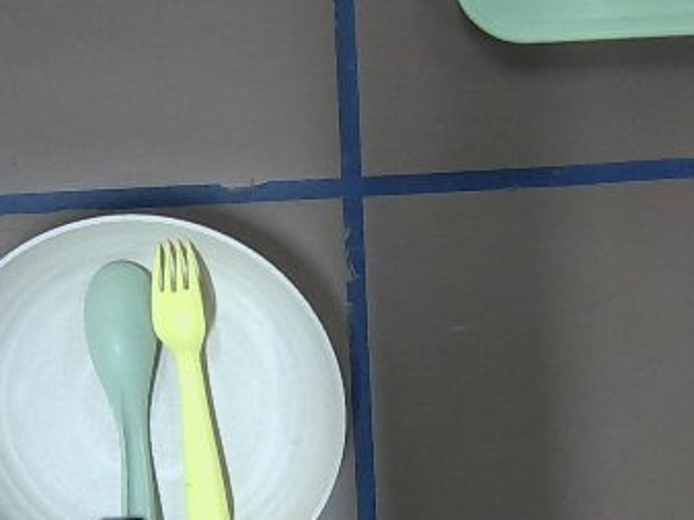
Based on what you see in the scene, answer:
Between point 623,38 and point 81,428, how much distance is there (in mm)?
325

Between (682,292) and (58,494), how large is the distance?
33.1 cm

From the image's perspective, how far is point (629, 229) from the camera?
1.545ft

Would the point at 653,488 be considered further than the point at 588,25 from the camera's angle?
Yes

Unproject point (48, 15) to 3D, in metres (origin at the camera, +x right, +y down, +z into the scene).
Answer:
(-0.138, -0.113, 0.453)

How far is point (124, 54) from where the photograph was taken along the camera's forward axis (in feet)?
1.496

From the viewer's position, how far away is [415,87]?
46.0cm

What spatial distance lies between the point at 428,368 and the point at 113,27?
0.222 meters

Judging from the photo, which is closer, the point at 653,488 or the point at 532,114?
the point at 532,114

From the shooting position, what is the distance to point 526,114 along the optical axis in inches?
18.19

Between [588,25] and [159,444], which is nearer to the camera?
[588,25]

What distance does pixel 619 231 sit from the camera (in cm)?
47.1

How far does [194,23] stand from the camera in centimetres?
45.4

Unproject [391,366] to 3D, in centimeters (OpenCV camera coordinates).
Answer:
(2.2, 5.4, 48.1)

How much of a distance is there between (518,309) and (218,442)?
0.165m

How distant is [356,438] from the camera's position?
0.488m

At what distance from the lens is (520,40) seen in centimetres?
44.6

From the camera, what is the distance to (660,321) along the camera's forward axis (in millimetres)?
478

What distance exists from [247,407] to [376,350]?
2.81 inches

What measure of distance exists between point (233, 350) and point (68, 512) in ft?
0.395

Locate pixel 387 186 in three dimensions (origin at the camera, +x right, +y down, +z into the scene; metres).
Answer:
(0.019, -0.036, 0.467)
